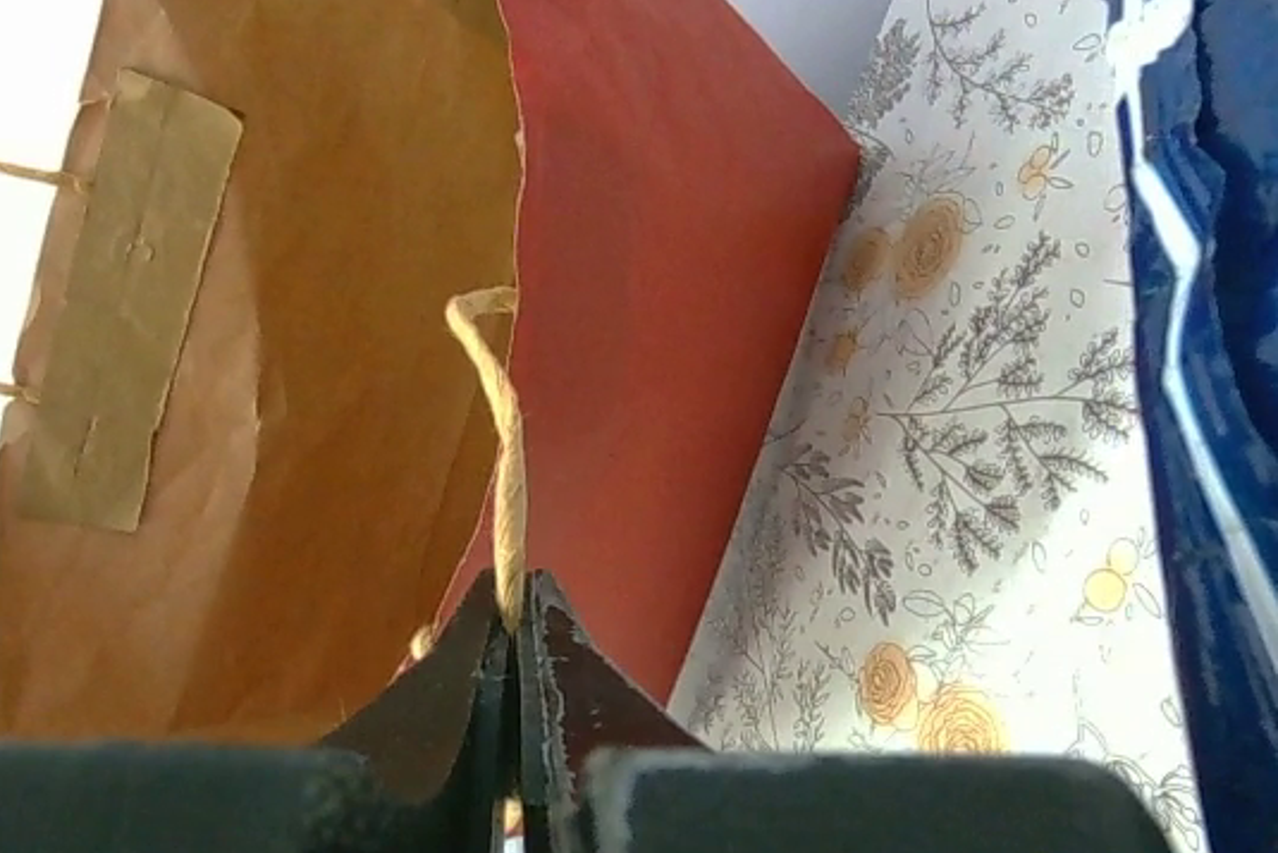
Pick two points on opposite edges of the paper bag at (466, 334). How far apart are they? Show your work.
Physical span ≈ 28.8 cm
Endpoints: (38, 284), (781, 371)
Span in pixels = sqrt((781 - 38)^2 + (371 - 284)^2) = 748 px
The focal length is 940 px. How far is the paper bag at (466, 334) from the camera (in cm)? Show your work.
Distance from the camera = focal length * physical span / span in pixels = 940 * 28.8 / 748 = 36.2 cm
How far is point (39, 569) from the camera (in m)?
0.33
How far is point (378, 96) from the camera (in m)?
0.33
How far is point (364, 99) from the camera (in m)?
0.33
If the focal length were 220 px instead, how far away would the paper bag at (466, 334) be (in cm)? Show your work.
Distance from the camera = focal length * physical span / span in pixels = 220 * 28.8 / 748 = 8.5 cm
